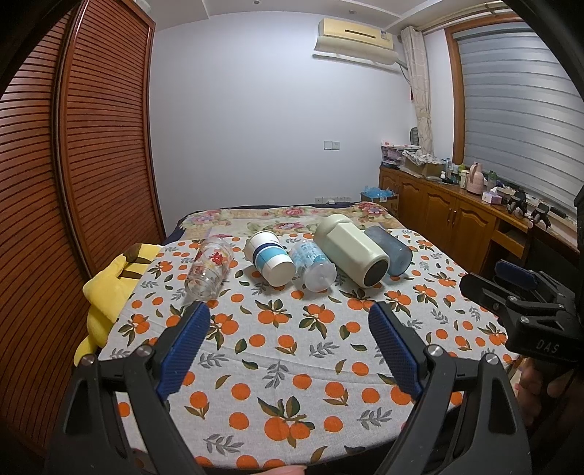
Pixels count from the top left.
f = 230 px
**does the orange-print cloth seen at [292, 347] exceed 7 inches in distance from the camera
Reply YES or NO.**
YES

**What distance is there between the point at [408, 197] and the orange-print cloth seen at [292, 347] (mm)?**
Somewhere around 2027 millimetres.

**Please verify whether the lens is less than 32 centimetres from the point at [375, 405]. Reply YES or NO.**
YES

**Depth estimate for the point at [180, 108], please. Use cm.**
It's about 176.4 centimetres away.

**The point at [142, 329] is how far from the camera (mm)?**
I'd say 260 millimetres.

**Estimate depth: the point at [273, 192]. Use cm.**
Looks like 232.1 centimetres.

